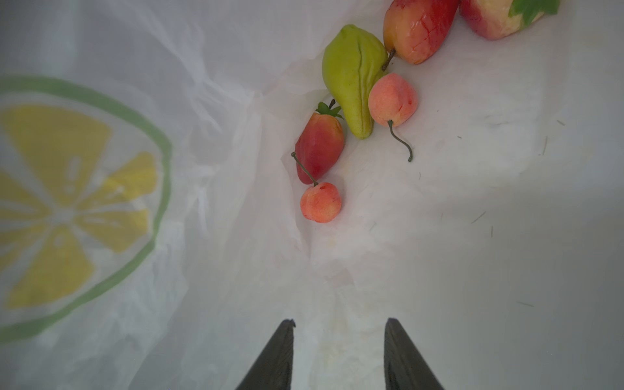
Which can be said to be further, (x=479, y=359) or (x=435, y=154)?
(x=435, y=154)

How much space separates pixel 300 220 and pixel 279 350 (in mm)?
188

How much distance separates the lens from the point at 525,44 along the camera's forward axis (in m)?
0.148

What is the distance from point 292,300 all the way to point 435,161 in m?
0.189

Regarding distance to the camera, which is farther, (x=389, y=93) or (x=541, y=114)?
(x=389, y=93)

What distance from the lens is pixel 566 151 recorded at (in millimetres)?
124

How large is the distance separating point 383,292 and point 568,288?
10.4 centimetres

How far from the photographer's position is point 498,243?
5.34 inches

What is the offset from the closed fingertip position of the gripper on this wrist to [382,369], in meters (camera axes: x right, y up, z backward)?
(0.044, -0.068, -0.068)

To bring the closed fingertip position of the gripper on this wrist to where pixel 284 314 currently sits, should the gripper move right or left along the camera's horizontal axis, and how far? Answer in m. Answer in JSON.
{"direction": "left", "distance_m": 0.043}

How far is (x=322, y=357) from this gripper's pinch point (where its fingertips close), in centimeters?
13.2

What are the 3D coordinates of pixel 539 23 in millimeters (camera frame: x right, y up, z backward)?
(142, 110, -145)

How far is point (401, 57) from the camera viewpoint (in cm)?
20.8

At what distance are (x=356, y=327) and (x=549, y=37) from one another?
0.767 ft

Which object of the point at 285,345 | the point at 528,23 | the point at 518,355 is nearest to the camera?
the point at 285,345

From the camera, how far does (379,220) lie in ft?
0.632

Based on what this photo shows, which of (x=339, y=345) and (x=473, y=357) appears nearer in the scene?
(x=473, y=357)

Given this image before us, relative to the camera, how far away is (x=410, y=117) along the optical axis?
194 mm

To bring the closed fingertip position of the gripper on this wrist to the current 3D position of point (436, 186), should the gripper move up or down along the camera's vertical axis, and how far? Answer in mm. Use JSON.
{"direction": "up", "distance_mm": 60}

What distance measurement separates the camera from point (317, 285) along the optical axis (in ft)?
0.720

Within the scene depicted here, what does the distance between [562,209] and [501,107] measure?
7.1 cm

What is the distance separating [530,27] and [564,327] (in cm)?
17.6

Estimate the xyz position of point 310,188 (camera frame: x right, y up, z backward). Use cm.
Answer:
(-1.4, 1.0, -22.4)

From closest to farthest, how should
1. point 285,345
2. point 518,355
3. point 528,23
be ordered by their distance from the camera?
1. point 285,345
2. point 518,355
3. point 528,23

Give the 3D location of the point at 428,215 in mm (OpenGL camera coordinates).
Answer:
(79, -12, -166)

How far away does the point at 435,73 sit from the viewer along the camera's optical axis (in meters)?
0.186

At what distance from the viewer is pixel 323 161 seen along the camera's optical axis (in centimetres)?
23.6
